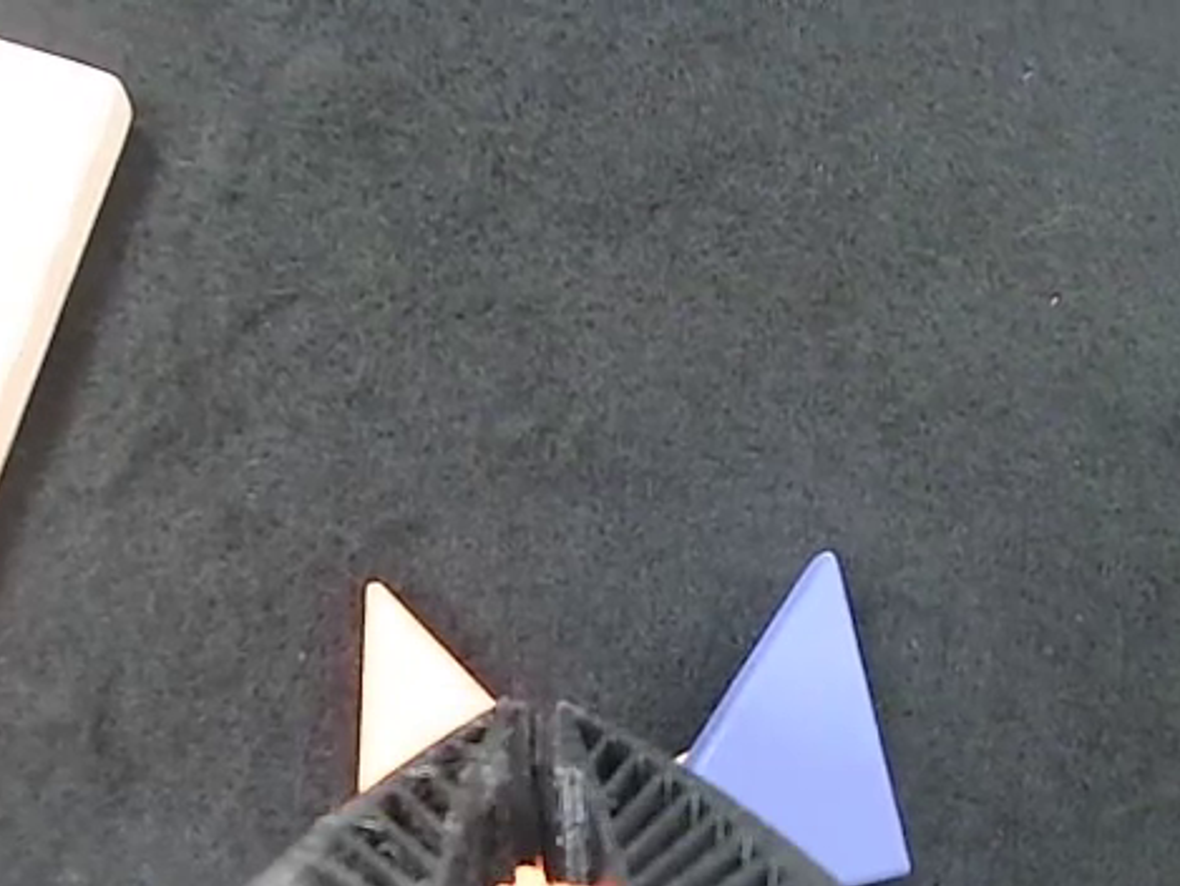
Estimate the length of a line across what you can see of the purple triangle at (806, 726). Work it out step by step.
True size: about 2.8 cm
Edges: (688, 756), (872, 711)
Size in the image = sqrt((872 - 688)^2 + (756 - 711)^2) = 189 px
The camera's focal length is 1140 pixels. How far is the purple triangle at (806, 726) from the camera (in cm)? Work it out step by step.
Depth = focal length * true size / size in the image = 1140 * 2.8 / 189 = 16.9 cm
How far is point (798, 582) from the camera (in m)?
0.173
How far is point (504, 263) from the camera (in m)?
0.189
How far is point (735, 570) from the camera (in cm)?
18.3
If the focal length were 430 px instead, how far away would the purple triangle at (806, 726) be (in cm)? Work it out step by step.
Depth = focal length * true size / size in the image = 430 * 2.8 / 189 = 6.4 cm
